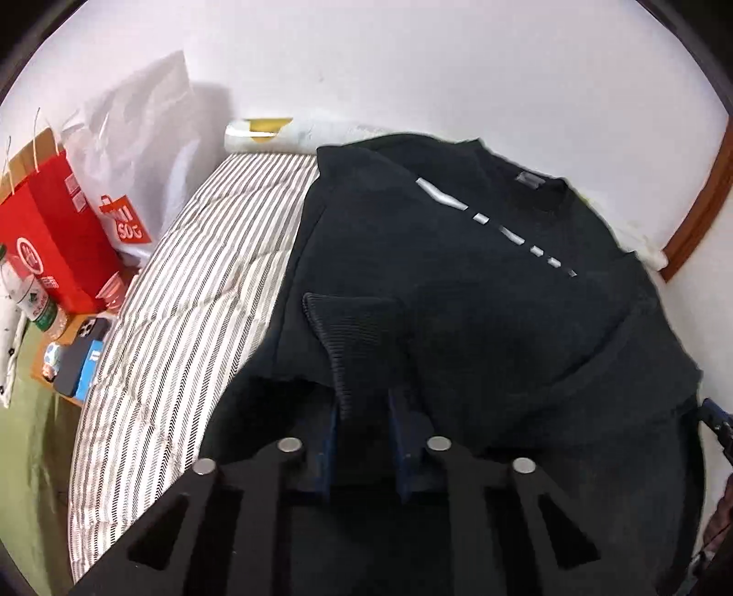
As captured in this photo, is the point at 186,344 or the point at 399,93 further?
the point at 399,93

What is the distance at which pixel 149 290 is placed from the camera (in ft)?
0.57

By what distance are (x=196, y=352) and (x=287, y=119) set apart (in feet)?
0.99

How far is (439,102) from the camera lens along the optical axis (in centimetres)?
28.7

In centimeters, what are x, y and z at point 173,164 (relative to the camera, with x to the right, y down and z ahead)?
(-24.7, -19.9, 26.6)

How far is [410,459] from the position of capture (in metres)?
0.07

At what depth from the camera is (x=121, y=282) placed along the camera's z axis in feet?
1.09

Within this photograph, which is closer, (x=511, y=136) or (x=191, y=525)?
(x=191, y=525)

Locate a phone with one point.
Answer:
(91, 327)

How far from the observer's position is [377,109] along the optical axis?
302 millimetres

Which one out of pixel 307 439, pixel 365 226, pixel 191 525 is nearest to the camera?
pixel 191 525

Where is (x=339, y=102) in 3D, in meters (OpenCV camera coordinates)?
(-0.032, -0.286, 0.293)

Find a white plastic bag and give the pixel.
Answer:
(137, 151)

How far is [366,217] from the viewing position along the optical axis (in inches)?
8.28

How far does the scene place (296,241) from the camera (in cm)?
18.5

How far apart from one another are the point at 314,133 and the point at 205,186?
5.58 inches

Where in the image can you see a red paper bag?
(55, 238)

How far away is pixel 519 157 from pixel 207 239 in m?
0.43

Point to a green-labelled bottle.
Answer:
(39, 307)

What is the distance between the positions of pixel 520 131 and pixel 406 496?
0.46m

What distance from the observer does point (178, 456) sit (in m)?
0.12
